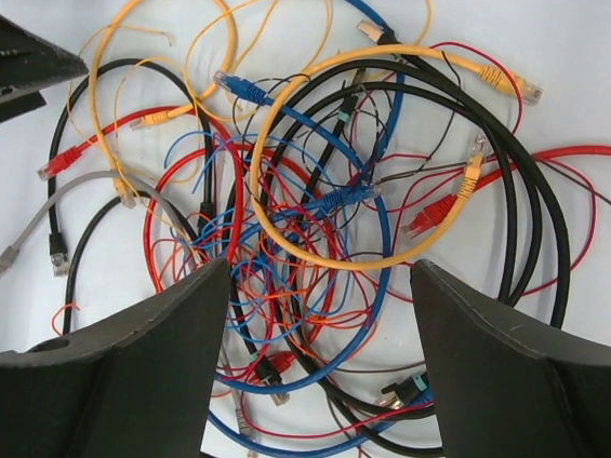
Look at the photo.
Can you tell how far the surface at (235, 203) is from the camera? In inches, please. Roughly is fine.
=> 14 in.
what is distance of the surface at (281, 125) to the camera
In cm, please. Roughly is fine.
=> 34 cm.
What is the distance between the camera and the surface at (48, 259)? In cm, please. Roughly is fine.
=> 44 cm.
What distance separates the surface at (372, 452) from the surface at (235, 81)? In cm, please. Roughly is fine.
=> 30 cm.
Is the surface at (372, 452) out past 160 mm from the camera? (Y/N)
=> Y.
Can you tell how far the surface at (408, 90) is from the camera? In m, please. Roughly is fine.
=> 0.29 m.
